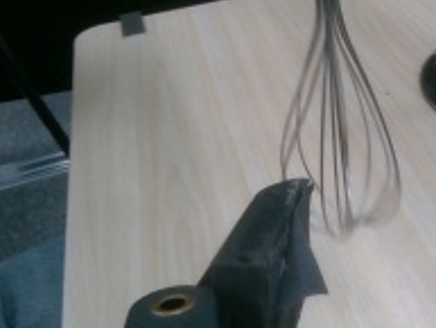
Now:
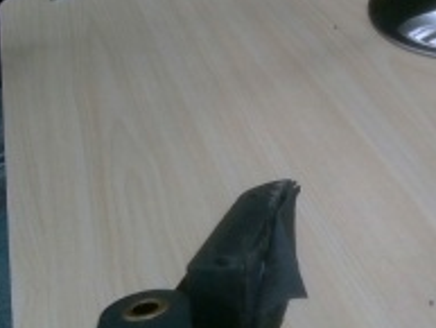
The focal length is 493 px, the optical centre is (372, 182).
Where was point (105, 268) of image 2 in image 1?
hidden
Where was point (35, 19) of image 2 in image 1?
[107, 55]
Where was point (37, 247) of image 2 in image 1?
[89, 287]
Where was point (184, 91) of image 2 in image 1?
[238, 144]
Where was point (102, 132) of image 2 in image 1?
[159, 176]
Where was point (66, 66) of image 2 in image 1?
[131, 106]
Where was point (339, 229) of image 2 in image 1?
[375, 305]
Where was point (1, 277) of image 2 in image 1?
[50, 306]
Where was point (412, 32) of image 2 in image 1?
out of view
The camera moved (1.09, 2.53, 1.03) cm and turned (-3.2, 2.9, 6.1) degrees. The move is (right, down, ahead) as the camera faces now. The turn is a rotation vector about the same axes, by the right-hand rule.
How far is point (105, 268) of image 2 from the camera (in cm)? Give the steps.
Match in image 1: hidden, so can't triangulate
Depth ≈ 23.6 cm
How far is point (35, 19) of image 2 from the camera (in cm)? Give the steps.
Match in image 1: (107, 55)
Lens distortion: small
Without the rotation = (107, 55) rotated by (3.2, -2.9, -6.1) degrees = (55, 53)
Disparity in y = 53 − 19 = 34 px
Pixels from centre = 53 − 182 = -129 px
Depth = (focal length × move down − pixels from centre × move ahead) / disparity = (493 × 2.53 − (-129) × 1.03) / 34 = (1247.29 − (-132.87)) / 34 = 1380.16 / 34 = 40.6 cm
